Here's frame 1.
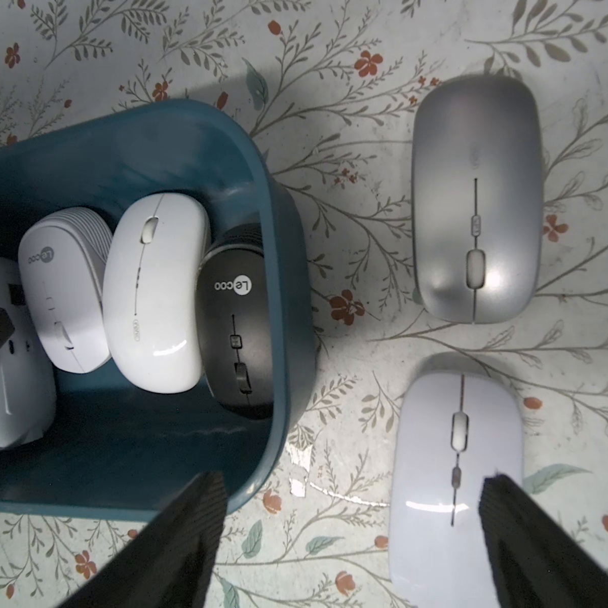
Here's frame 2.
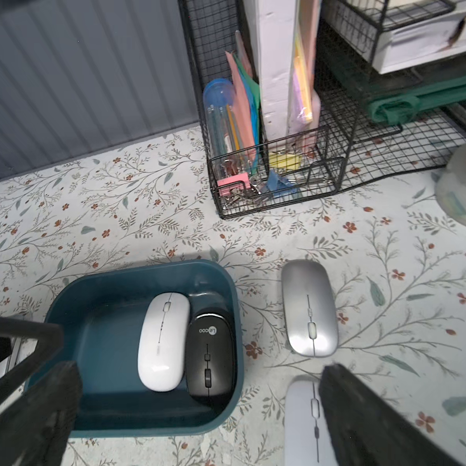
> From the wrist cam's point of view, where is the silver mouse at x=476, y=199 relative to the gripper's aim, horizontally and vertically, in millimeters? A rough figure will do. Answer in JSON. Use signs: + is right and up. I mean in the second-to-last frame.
{"right_mm": 52, "up_mm": 57}
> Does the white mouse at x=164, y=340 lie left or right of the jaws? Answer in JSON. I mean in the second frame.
{"answer": "left"}
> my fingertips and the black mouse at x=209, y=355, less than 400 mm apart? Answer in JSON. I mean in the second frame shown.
{"answer": true}
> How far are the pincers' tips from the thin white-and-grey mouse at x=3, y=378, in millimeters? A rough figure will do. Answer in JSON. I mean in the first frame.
{"answer_mm": 226}
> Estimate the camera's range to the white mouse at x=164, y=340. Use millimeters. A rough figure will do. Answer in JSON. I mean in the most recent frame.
{"answer_mm": 310}
